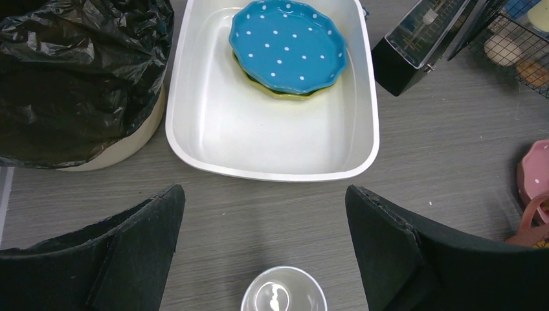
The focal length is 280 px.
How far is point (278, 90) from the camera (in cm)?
42.5
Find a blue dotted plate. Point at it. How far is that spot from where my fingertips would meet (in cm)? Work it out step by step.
Where the fingertips would meet: at (268, 190), depth ≈ 14.9 cm
Blue dotted plate: at (287, 40), depth ≈ 47.2 cm
Forward = object depth − fingertip depth = 47.2 − 14.9 = 32.3 cm
Right of the fingertips ≈ 2.5 cm
Down from the fingertips ≈ -21.4 cm
Straight-line distance = √(forward² + right² + down²) = √(32.3² + 2.5² + (-21.4)²) = 38.8 cm
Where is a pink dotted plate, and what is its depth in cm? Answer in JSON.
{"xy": [532, 170], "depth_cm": 46.6}
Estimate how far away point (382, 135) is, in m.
0.46
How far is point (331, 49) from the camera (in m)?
0.48
